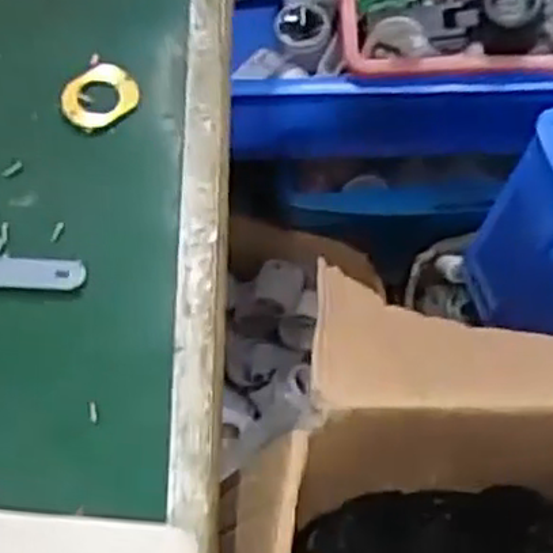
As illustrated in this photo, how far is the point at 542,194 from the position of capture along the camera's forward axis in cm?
74.7

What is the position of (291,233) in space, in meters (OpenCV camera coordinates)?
(0.016, -0.047, 0.991)

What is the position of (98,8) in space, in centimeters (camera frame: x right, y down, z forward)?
(-9.8, -14.8, 51.2)

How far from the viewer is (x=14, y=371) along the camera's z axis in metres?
0.409

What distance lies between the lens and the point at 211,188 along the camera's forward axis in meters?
0.468

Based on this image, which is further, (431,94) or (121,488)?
(431,94)

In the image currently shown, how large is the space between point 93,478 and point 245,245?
2.230 feet

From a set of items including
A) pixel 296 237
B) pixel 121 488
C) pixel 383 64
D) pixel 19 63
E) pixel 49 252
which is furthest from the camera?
pixel 296 237

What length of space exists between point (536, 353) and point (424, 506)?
127 mm

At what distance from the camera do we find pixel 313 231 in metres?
0.981

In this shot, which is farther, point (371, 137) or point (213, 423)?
point (371, 137)

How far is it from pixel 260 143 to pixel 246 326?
0.843 feet

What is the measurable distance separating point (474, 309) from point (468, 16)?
28.1 cm

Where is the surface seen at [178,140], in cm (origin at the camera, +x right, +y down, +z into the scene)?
(-5.1, -7.1, 48.1)

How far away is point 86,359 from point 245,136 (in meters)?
0.516

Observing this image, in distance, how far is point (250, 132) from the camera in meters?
0.890

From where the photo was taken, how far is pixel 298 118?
88.0 cm

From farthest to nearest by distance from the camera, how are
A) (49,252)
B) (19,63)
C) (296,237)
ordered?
(296,237), (19,63), (49,252)

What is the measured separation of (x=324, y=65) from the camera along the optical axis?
968 millimetres

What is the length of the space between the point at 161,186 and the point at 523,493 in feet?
1.031

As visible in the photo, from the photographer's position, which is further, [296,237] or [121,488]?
[296,237]

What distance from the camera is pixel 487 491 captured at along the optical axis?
59.6 cm

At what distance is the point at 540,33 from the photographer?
0.912 m
